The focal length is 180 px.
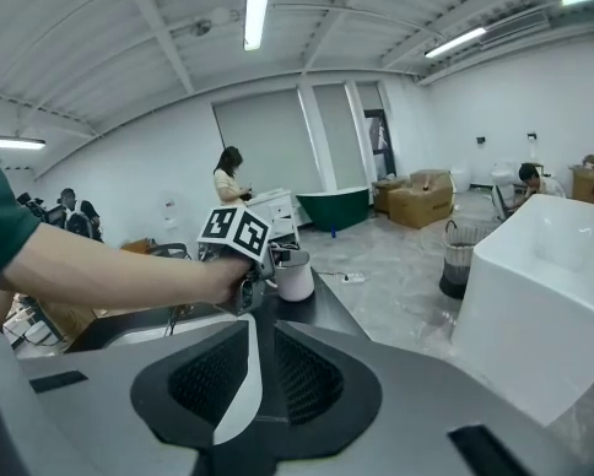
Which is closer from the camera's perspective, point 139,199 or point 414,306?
point 414,306

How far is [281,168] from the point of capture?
313.5 centimetres

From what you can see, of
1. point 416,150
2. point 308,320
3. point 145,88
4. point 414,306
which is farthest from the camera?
point 416,150

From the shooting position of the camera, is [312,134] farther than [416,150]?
No

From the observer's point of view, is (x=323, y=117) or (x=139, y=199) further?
(x=323, y=117)

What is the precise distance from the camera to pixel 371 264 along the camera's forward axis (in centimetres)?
188.8

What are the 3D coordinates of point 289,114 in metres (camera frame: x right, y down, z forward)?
(-0.076, -2.187, 2.932)

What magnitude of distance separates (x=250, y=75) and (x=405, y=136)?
11.046ft

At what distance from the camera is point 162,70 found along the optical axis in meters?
1.482

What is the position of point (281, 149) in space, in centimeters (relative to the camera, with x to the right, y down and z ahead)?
(-23.4, -155.7, 304.7)

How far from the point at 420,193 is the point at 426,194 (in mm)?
85

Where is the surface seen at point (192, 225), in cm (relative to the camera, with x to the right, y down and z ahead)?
(-174.1, -20.6, 277.8)

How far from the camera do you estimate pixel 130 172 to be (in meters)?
2.214

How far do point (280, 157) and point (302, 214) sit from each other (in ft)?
3.566

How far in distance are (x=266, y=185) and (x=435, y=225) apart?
2656 millimetres

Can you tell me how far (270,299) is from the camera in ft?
1.518

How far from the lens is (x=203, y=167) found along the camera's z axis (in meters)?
2.611

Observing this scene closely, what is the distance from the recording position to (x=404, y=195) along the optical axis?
2468 millimetres

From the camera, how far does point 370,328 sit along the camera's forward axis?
3.849 ft

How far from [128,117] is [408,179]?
14.624 ft

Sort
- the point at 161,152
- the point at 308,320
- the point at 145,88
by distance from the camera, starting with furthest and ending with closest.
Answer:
the point at 161,152 > the point at 145,88 > the point at 308,320

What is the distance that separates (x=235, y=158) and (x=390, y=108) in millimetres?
3646

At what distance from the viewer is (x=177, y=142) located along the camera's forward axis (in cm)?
236.7
